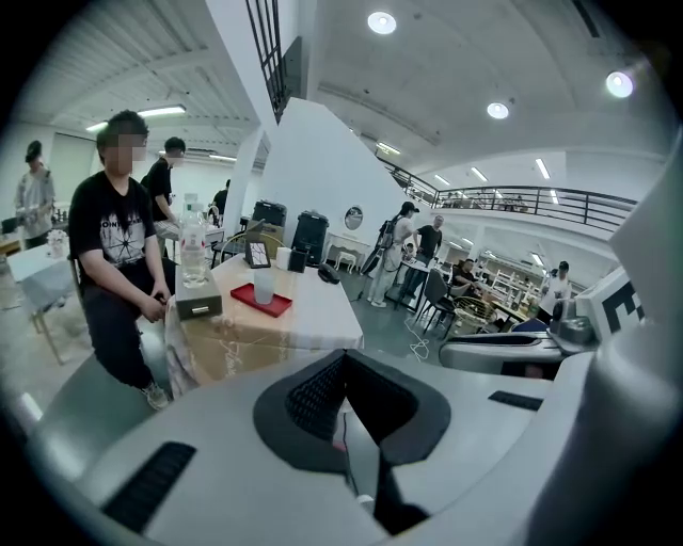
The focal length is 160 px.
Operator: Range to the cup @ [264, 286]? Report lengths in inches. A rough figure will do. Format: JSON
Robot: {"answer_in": 18}
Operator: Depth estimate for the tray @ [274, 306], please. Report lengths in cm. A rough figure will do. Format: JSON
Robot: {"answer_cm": 48}
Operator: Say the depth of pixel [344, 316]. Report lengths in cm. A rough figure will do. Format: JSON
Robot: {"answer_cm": 54}
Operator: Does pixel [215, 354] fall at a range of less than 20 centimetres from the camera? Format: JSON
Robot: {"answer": false}
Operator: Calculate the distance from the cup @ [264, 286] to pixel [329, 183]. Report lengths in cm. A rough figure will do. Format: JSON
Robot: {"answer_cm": 286}
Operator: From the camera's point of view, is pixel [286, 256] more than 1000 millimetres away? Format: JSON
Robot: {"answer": false}
